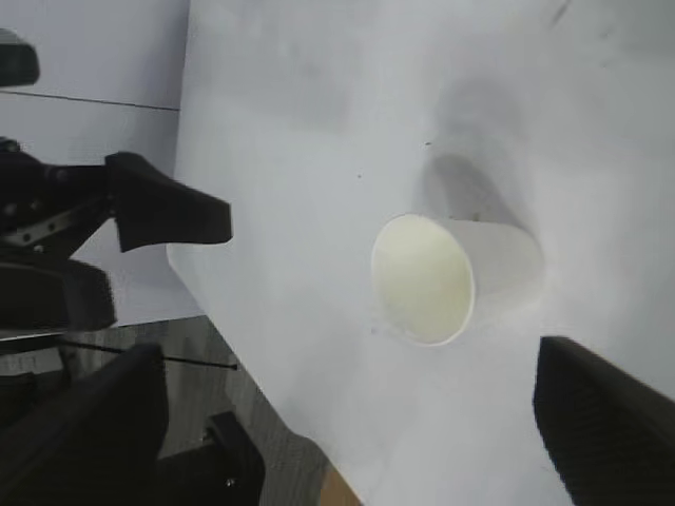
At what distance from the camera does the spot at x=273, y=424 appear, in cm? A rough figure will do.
218 cm

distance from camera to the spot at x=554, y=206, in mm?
308 mm

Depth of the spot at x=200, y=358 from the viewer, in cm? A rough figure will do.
275 cm

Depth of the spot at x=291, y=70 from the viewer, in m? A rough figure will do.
0.52 m

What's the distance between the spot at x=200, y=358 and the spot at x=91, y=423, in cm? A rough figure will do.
280 cm

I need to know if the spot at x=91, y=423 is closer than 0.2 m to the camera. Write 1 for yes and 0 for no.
1

